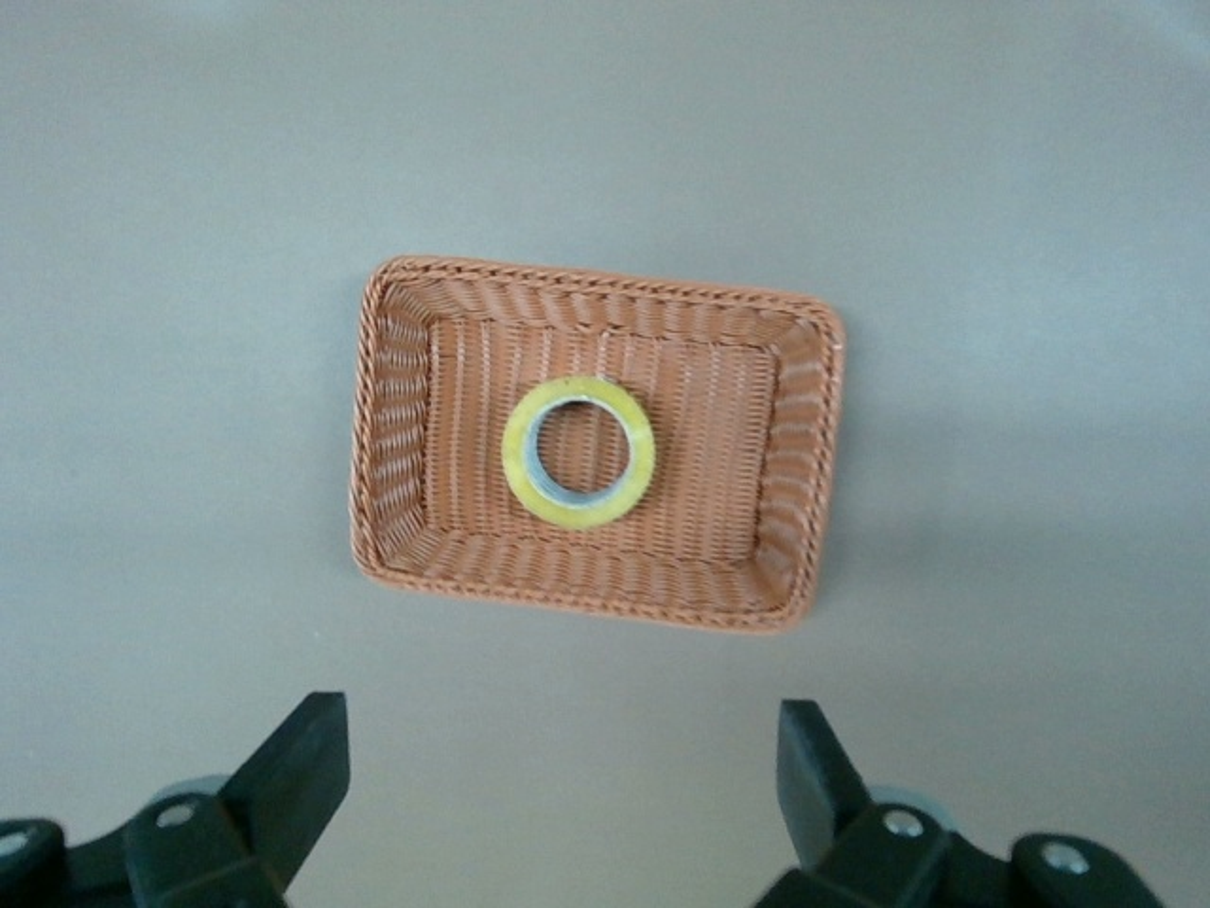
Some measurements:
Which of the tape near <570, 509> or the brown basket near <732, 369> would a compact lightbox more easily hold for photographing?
the tape

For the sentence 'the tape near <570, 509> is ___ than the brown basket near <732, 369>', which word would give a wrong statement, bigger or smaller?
bigger

